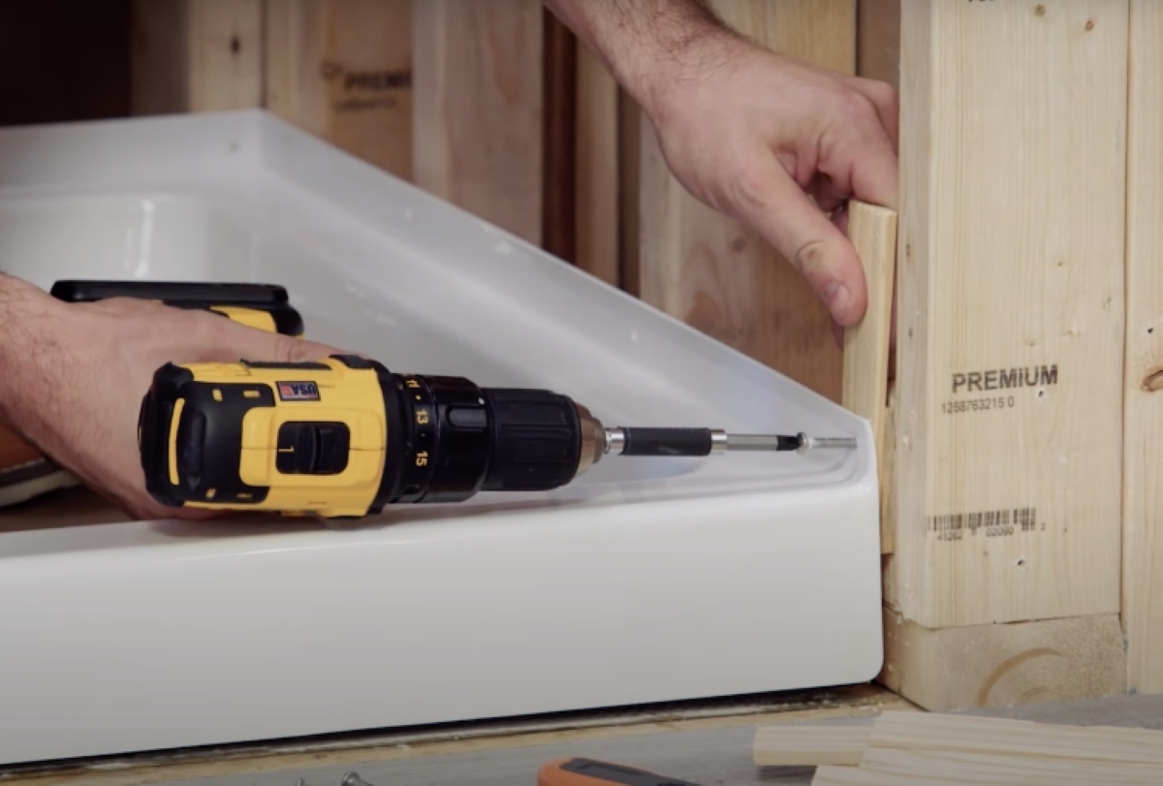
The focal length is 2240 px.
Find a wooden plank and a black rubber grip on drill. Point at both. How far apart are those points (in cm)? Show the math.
Wooden plank: at (872, 339), depth ≈ 106.5 cm
Black rubber grip on drill: at (531, 440), depth ≈ 99.6 cm
Offset in the image plane ≈ 16.7 cm
Depth offset = 106.5 - 99.6 = 6.9 cm
Distance = √(offset in the image plane² + depth offset²) = √(16.7² + 6.9²) = 18.1 cm
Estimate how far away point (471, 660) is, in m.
0.994
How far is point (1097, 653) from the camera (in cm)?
105.8
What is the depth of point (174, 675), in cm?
96.1
